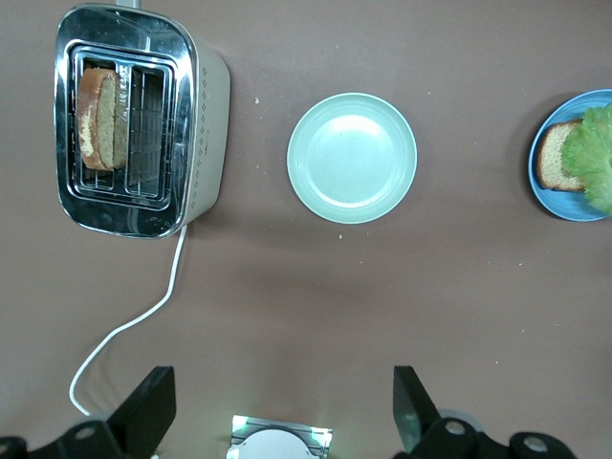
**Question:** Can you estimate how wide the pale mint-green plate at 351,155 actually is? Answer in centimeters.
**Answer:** 19.8 cm.

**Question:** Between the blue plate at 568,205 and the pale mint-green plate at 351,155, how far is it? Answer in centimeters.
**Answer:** 36.2 cm.

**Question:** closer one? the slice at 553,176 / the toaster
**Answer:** The toaster.

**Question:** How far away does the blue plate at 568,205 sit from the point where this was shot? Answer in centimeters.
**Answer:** 59.5 cm.

